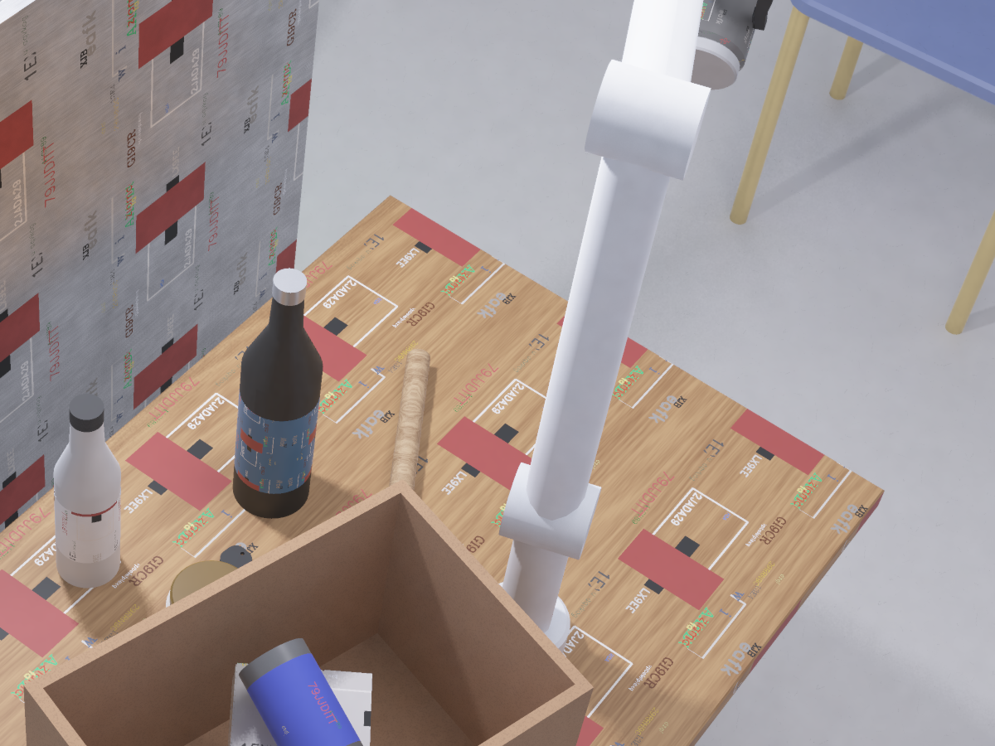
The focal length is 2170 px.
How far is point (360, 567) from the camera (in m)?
1.941
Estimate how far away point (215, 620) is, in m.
1.830
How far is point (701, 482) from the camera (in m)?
2.237
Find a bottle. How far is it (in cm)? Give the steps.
Pixel: (87, 500)
Edges: (54, 491), (120, 491)
Span in pixels = 120 - 54 = 66 px
True span ≈ 5.9 cm
Depth = focal length · true span / span in pixels = 2170 · 5.9 / 66 = 194.0 cm
